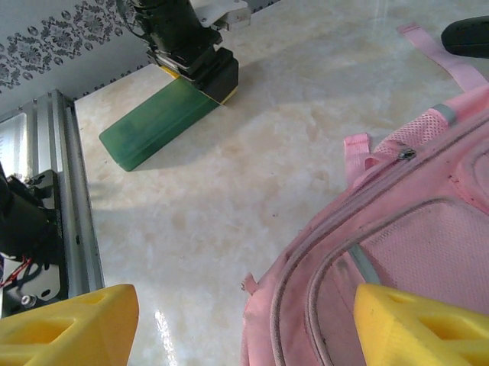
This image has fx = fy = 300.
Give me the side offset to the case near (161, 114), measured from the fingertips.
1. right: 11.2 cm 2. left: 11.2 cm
2.
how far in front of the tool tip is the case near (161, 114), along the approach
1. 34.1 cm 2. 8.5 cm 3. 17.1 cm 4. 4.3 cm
1.
